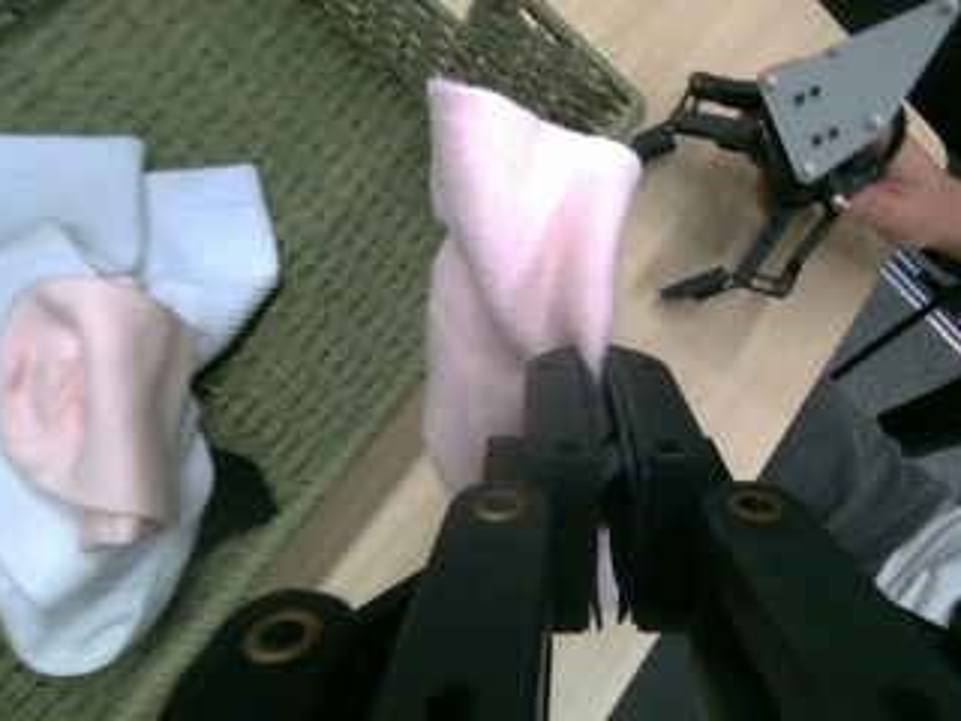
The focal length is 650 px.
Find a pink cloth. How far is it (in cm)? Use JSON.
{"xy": [97, 349], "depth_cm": 22.7}
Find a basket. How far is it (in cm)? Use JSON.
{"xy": [274, 82], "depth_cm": 33.5}
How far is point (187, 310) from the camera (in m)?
0.276
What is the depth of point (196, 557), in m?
0.274
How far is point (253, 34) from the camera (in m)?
0.336
